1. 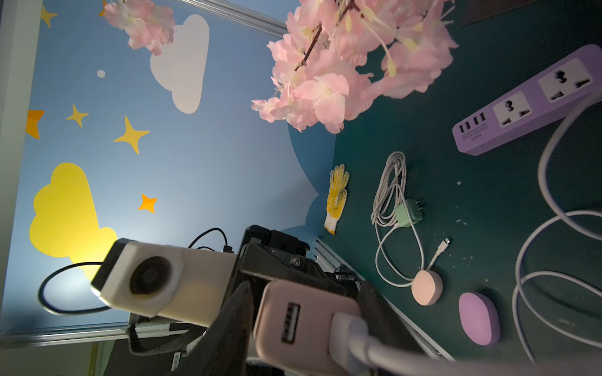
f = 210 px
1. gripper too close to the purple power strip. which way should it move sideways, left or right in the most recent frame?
left
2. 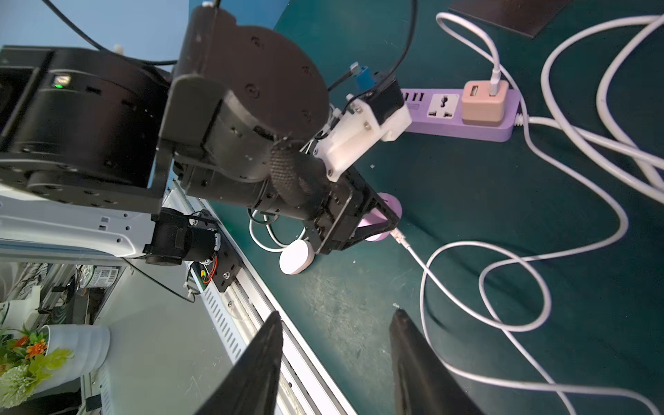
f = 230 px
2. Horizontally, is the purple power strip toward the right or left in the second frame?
right
